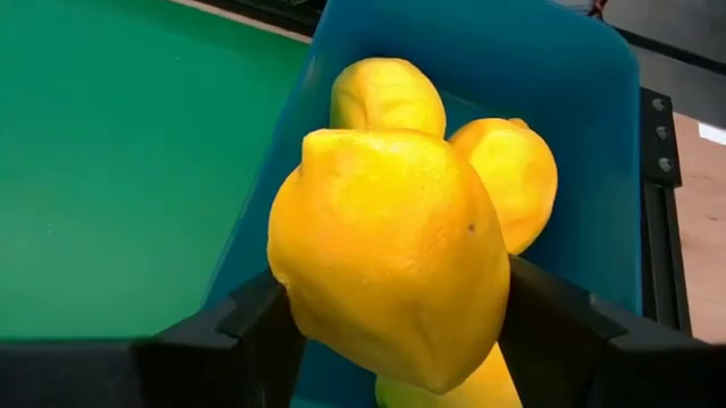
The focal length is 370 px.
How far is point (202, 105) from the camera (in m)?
0.186
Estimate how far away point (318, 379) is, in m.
0.152
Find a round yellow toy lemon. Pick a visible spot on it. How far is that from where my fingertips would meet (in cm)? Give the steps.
Where the fingertips would meet: pixel (397, 265), depth ≈ 10.9 cm
Round yellow toy lemon: pixel (387, 253), depth ≈ 7.1 cm
Ahead = object depth − fingertip depth = 7.1 − 10.9 = -3.8 cm
Right of the fingertips ≈ -0.6 cm
Down from the fingertips ≈ -0.9 cm
Straight-line distance = √(ahead² + right² + down²) = √((-3.8)² + (-0.6)² + (-0.9)²) = 4.0 cm
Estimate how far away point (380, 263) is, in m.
0.071
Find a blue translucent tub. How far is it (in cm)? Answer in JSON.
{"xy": [520, 60], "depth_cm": 18.3}
